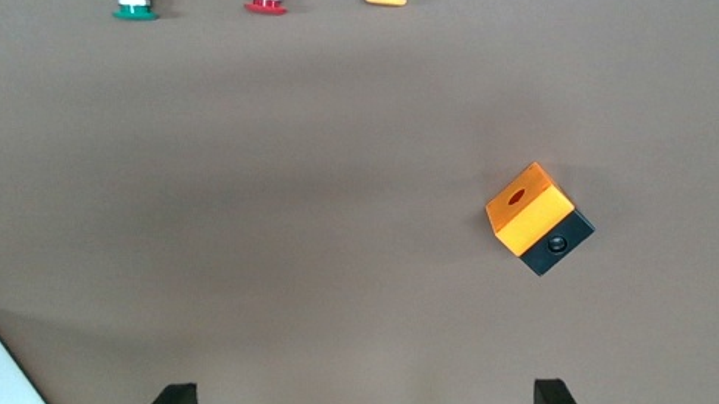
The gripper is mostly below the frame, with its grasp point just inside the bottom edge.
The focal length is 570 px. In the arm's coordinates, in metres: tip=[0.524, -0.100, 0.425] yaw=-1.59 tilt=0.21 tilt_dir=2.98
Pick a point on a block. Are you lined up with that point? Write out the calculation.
Block: pixel (537, 221)
Going straight down, the gripper lands at: (401, 107)
Offset right in the image ≈ 0.127 m
Offset up in the image ≈ -0.096 m
Image right, in the arm's axes = (cos(yaw), sin(yaw)) = (cos(-1.59), sin(-1.59)) = (-0.019, -1.000)
Image up, in the arm's axes = (-sin(yaw), cos(yaw)) = (1.000, -0.019)
Move = offset right × image right + offset up × image up = 0.127 × (-0.019, -1.000) + (-0.096) × (1.000, -0.019) = (-0.098, -0.125) m
Target = tip + move = (0.524, -0.100) + (-0.098, -0.125) = (0.426, -0.225) m
Distance to move = √((-0.098)² + (-0.125)²) = 0.159 m
Lined up (within 0.02 m)? 0.159 ≥ 0.02, so no
